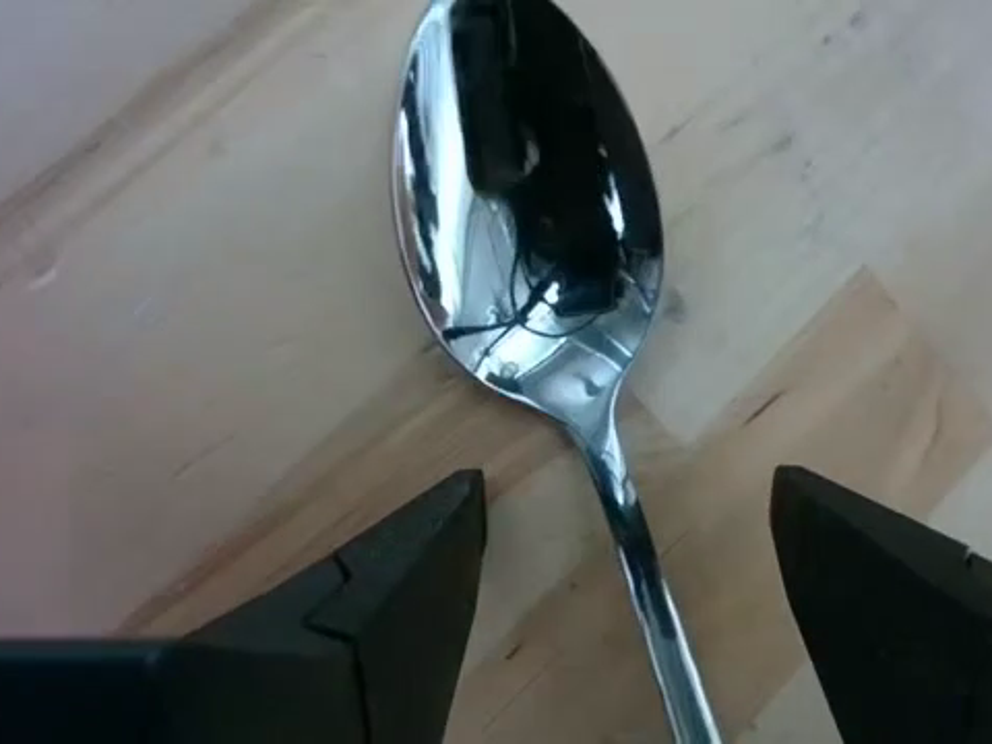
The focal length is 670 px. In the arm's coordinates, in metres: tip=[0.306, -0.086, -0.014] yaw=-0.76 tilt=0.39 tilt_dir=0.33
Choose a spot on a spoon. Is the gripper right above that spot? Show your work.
Spoon: at (532, 207)
Spot straight below the gripper: (632, 495)
Gap right in the picture ≈ -0.018 m
Gap up in the picture ≈ 0.045 m
Picture right, in the arm's axes = (cos(yaw), sin(yaw)) = (cos(-0.76), sin(-0.76)) = (0.725, -0.689)
Picture up, in the arm's axes = (-sin(yaw), cos(yaw)) = (0.689, 0.725)
Move = gap right * picture right + gap up * picture up = -0.018 * (0.725, -0.689) + 0.045 * (0.689, 0.725) = (0.018, 0.045) m
New position = tip + move = (0.306, -0.086) + (0.018, 0.045) = (0.324, -0.041) m
Distance to move = sqrt(0.018^2 + 0.045^2) = 0.048 m
Lined up (within 0.02 m)? 0.048 >= 0.02, so no
